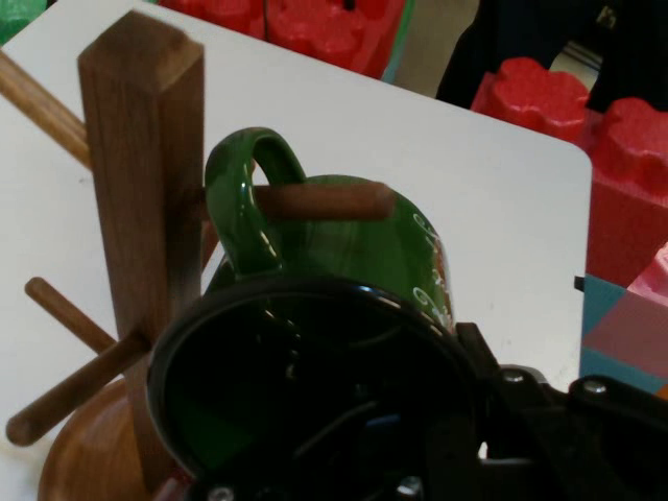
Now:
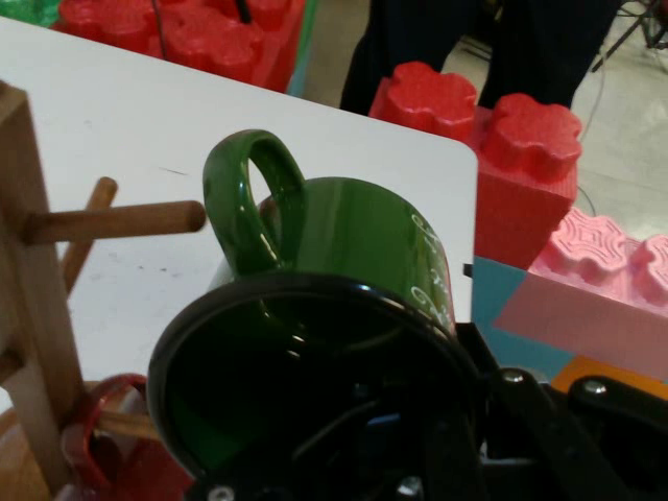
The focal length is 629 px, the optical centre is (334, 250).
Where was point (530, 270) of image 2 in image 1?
[630, 289]
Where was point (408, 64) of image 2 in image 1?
[516, 60]
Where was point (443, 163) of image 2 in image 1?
[554, 166]
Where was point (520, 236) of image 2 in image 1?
[622, 250]
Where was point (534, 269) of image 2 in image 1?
[634, 288]
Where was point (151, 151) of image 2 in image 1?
hidden
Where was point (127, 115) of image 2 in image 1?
[230, 96]
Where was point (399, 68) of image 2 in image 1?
[505, 63]
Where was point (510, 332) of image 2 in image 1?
[598, 351]
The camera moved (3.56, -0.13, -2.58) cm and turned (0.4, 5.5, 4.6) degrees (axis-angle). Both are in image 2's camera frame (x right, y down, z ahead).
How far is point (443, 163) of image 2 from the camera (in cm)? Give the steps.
In image 1: (554, 166)
Lens distortion: small
With the camera's turn undone = (554, 166) rotated by (-0.4, -5.5, -4.6) degrees = (481, 158)
Parallax in x = 481 − 443 = 38 px
Pixels from centre = 481 − 334 = 147 px
Depth = (focal length × move right − pixels from centre × move ahead) / parallax = (629 × 3.56 − 147 × (-2.58)) / 38 = (2239.24 − (-379.26)) / 38 = 2618.5 / 38 = 68.9 cm
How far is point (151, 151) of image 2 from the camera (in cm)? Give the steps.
In image 1: hidden, so can't triangulate
Depth by eye ≈ 62.7 cm
